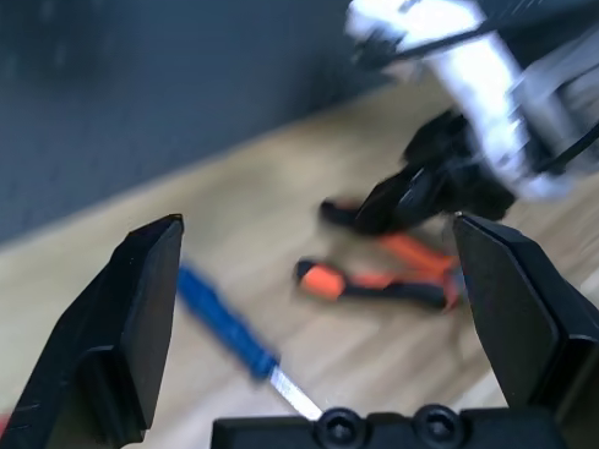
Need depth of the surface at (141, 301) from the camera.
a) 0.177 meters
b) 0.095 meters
b
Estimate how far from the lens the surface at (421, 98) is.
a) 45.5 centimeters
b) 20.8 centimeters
a
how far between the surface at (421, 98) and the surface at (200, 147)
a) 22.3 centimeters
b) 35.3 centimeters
a
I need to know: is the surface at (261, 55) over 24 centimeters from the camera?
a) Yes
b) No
a
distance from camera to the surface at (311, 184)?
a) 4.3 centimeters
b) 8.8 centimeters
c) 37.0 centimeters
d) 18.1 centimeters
c
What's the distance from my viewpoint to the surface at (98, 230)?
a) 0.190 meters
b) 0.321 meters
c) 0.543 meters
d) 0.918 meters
b
